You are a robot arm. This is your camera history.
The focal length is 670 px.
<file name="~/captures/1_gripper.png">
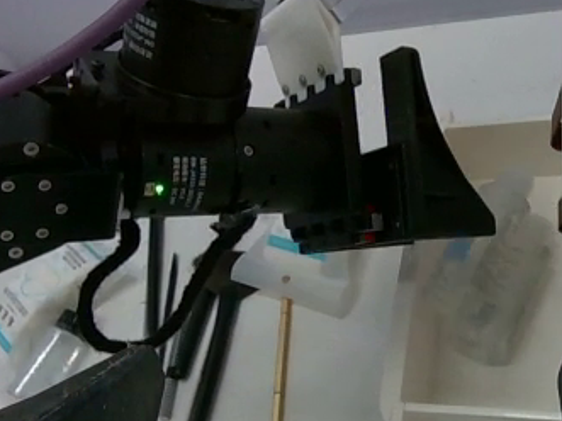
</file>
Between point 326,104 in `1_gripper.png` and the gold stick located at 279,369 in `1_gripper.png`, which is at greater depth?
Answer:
gold stick located at 279,369 in `1_gripper.png`
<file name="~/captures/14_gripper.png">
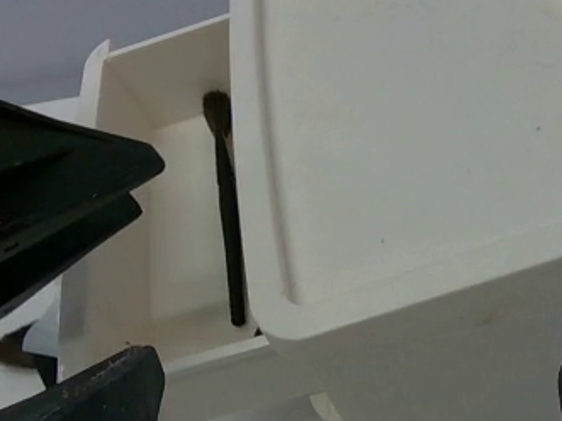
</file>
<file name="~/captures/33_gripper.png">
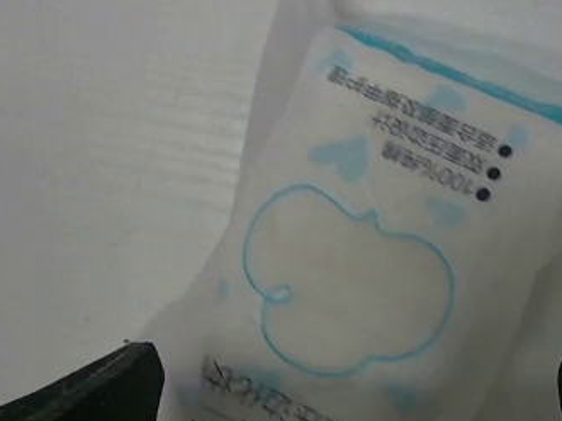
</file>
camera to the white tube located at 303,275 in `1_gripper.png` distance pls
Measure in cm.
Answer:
56.2
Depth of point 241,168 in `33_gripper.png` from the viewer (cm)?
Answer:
19.4
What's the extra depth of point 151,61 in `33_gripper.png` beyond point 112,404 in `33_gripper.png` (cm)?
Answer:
7.7
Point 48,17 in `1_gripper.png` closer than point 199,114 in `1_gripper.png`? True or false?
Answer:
False.
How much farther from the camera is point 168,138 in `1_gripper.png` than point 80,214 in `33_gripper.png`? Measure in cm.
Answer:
9.1
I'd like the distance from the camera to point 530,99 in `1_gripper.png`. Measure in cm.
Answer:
60.5
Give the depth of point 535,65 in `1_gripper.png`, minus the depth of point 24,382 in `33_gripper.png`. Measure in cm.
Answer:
41.5
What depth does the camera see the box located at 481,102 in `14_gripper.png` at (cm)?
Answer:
30.9
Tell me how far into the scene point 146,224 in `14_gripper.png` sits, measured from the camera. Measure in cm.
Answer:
42.2
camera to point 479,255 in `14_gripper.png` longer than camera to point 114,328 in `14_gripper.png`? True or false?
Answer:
False.
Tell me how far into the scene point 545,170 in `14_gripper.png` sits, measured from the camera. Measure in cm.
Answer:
27.5
